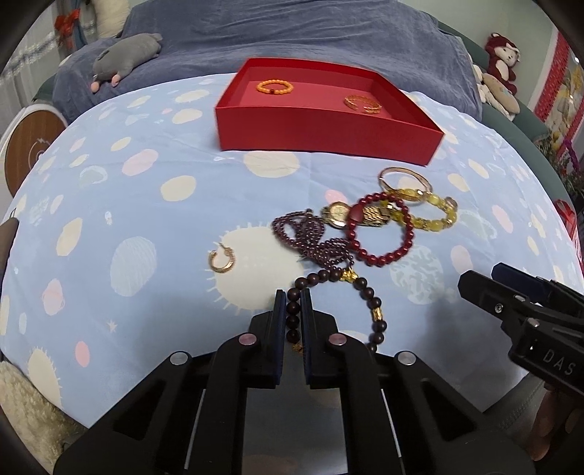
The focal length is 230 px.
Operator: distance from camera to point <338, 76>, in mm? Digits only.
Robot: 331
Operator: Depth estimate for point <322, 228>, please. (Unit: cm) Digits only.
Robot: 16.2
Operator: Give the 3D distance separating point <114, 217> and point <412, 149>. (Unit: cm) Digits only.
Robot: 30.9
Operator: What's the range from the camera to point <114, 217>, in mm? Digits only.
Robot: 156
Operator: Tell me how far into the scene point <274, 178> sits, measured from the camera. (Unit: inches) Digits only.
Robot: 7.5
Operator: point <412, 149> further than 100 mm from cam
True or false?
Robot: true
